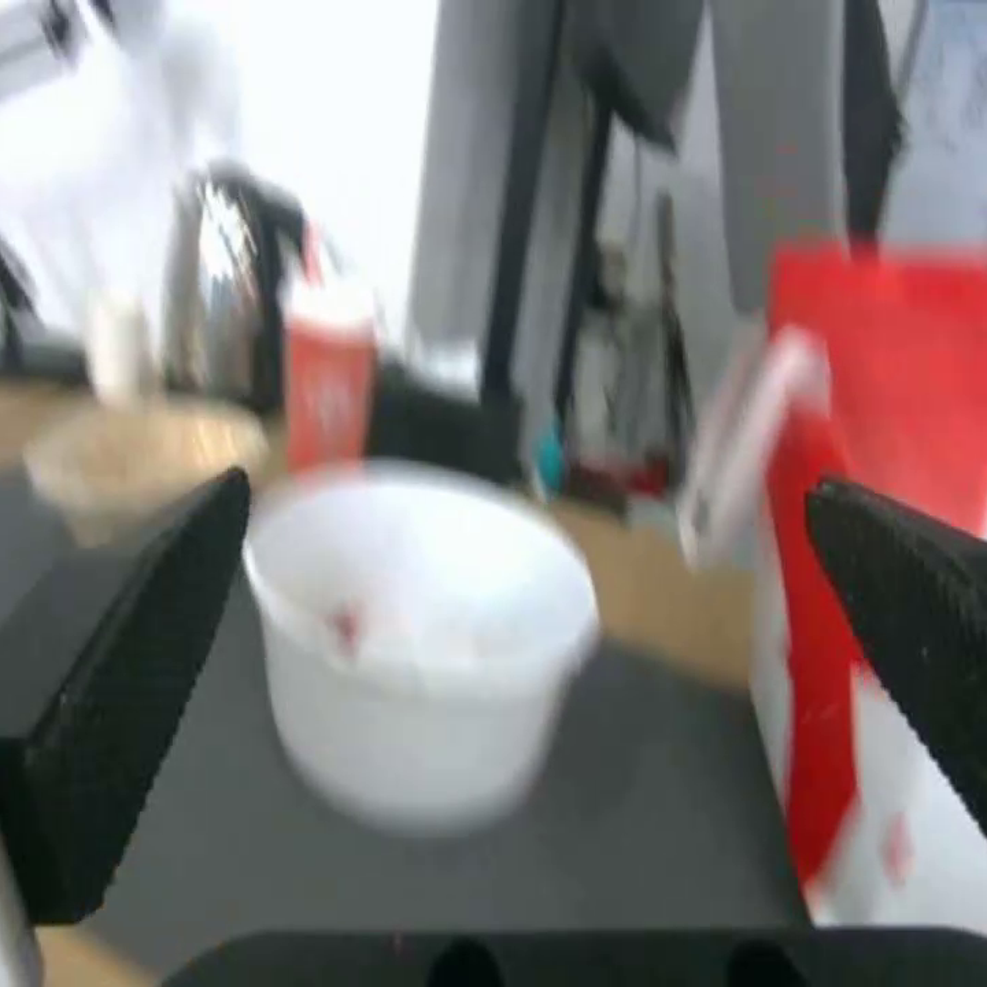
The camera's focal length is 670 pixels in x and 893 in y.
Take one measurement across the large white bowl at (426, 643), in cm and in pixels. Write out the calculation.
Actual size ≈ 20.3 cm
Edge pixels: (268, 672), (597, 612)
Apparent size = √((597 - 268)² + (672 - 612)²) = 334 px
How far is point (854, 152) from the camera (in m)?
1.530
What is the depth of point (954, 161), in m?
2.246
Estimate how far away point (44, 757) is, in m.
0.068
